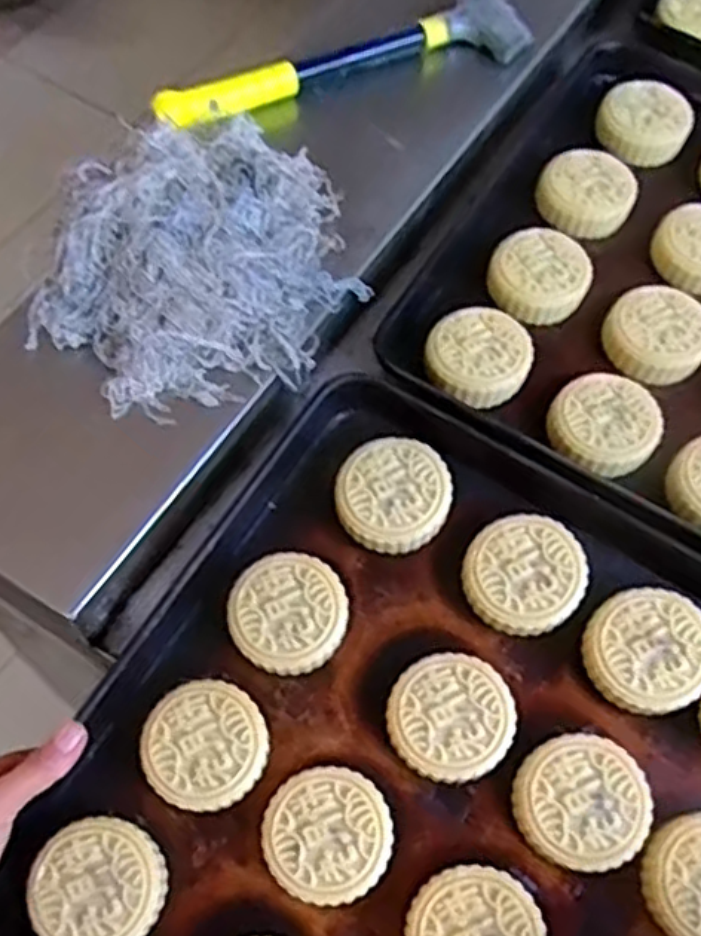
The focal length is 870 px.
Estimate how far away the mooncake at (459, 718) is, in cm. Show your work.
Edges: (450, 651), (450, 784)
True size ~ 7.7 cm
Size in pixels = 784 - 651 = 133 px
Distance from the camera = focal length * true size / size in pixels = 870 * 7.7 / 133 = 50.4 cm
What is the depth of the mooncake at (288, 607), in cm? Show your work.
Edges: (288, 552), (288, 676)
True size ~ 7.5 cm
Size in pixels = 676 - 552 = 124 px
Distance from the camera = focal length * true size / size in pixels = 870 * 7.5 / 124 = 52.6 cm
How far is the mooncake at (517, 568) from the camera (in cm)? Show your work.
Edges: (460, 575), (589, 575)
True size ~ 7.9 cm
Size in pixels = 589 - 460 = 129 px
Distance from the camera = focal length * true size / size in pixels = 870 * 7.9 / 129 = 53.3 cm
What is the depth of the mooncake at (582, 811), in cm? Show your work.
Edges: (510, 802), (654, 802)
True size ~ 8.0 cm
Size in pixels = 654 - 510 = 144 px
Distance from the camera = focal length * true size / size in pixels = 870 * 8.0 / 144 = 48.3 cm
